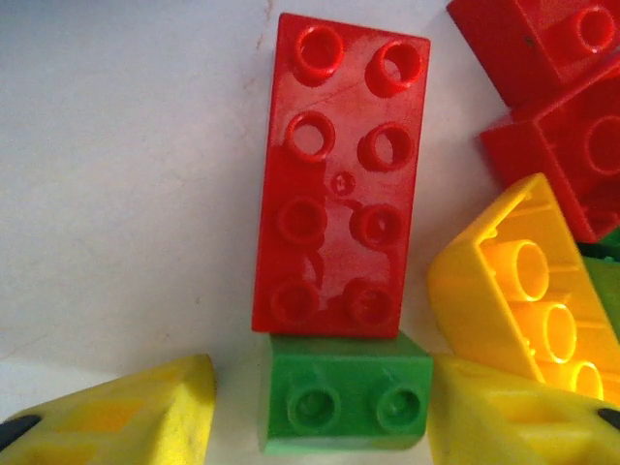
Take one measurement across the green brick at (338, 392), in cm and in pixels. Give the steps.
Physical size ≈ 3.1 cm
Endpoints: (267, 394), (429, 390)
Size in pixels = √((429 - 267)² + (394 - 390)²) = 162 px
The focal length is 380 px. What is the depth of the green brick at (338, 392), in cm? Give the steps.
Depth = focal length × physical size / size in pixels = 380 × 3.1 / 162 = 7.3 cm
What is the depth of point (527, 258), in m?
0.083
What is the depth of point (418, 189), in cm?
9.9
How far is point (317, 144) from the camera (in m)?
0.075
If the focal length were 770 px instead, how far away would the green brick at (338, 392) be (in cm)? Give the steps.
Depth = focal length × physical size / size in pixels = 770 × 3.1 / 162 = 14.7 cm
